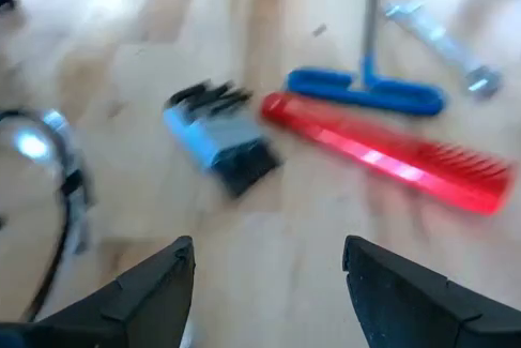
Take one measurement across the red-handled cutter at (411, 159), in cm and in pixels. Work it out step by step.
True size ≈ 13.6 cm
Opposite edges: (262, 110), (507, 191)
Size in the image = sqrt((507 - 262)^2 + (191 - 110)^2) = 258 px
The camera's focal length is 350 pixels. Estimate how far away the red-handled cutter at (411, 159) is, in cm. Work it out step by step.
Distance from the camera = focal length * true size / size in the image = 350 * 13.6 / 258 = 18.4 cm
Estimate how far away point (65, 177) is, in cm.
14.2
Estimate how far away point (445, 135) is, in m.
0.21
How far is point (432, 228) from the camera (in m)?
0.17
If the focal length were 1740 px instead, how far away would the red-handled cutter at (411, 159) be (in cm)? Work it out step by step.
Distance from the camera = focal length * true size / size in the image = 1740 * 13.6 / 258 = 91.7 cm
